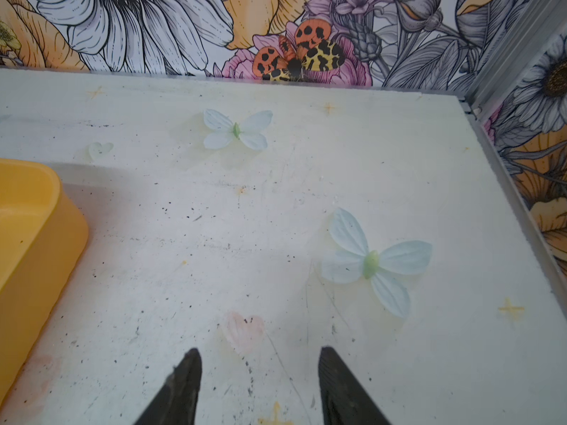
Measured against the claw, the bin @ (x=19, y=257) lies left.
Measured along the approach axis, the fingertips are short of the bin by 0.08 metres.
